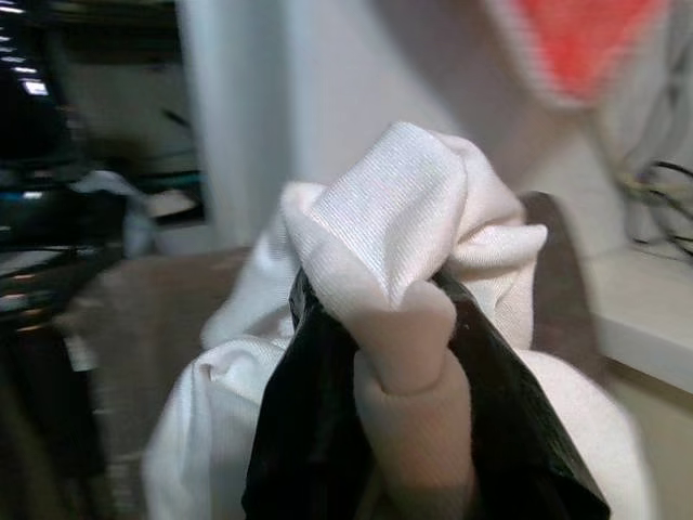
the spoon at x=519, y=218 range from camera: No spoon visible.
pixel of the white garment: x=401, y=217
